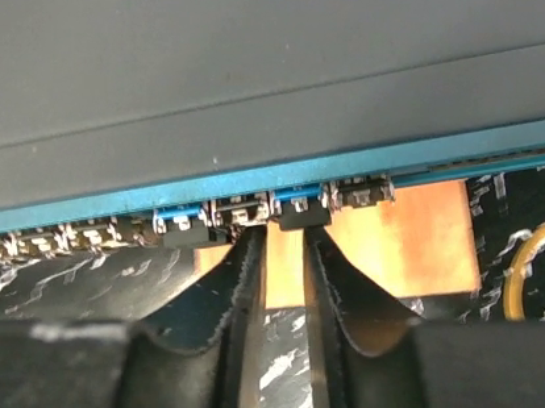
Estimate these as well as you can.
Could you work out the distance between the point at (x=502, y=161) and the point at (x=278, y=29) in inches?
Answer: 2.6
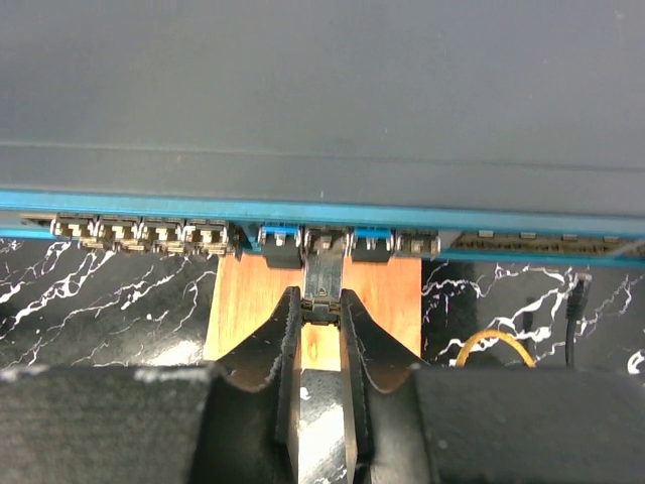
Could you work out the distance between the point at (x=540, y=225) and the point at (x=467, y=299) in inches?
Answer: 12.5
